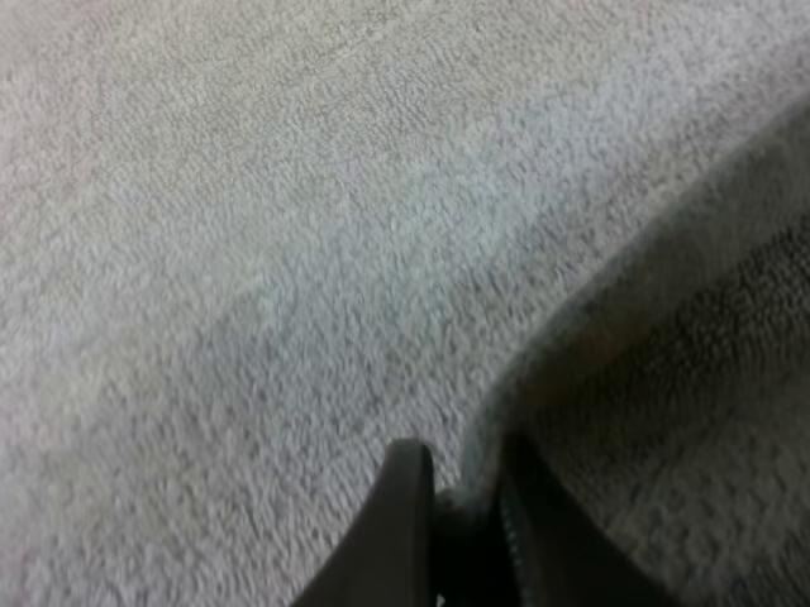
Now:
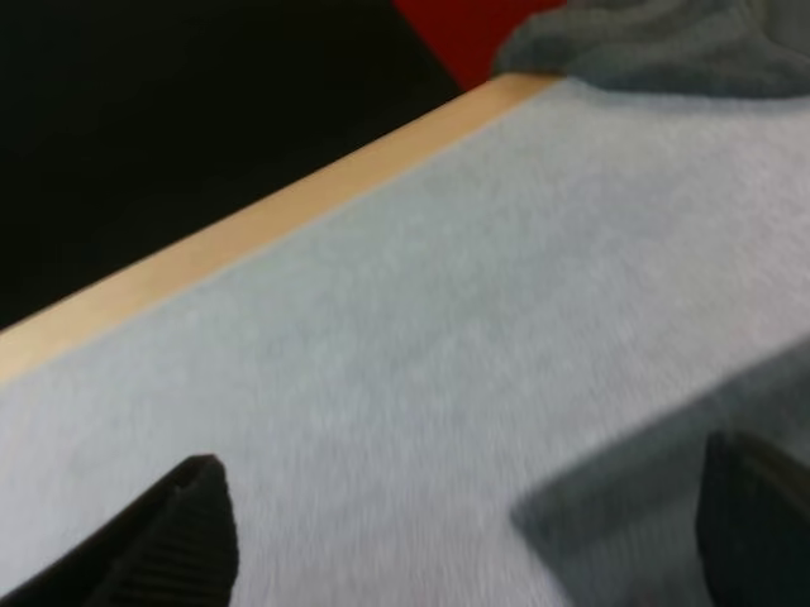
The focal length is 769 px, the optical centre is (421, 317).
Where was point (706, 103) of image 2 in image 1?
out of view
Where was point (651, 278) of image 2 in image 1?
out of view
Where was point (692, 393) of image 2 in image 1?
out of view
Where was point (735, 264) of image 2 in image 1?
out of view
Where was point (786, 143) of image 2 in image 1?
out of view
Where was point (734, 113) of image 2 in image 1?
out of view
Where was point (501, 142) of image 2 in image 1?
out of view
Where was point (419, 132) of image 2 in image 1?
out of view
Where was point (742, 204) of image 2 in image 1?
out of view
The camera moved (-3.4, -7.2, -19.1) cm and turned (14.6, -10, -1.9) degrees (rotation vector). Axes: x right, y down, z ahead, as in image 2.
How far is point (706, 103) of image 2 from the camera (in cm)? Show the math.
Same point in image 1: out of view, so can't triangulate
Depth by eye ~ 46.1 cm
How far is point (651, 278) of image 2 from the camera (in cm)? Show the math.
Same point in image 1: out of view, so can't triangulate
Depth by eye ~ 40.9 cm
